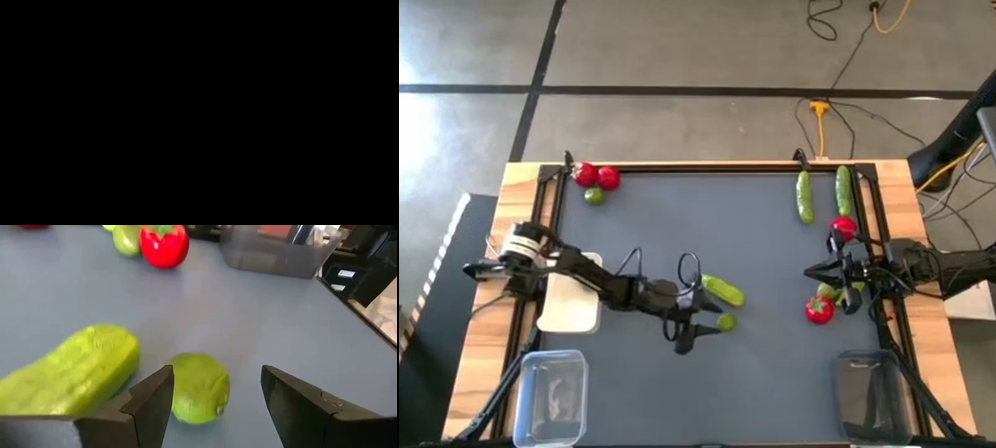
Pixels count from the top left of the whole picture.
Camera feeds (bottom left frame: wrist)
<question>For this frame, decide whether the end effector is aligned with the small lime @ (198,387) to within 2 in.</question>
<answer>yep</answer>
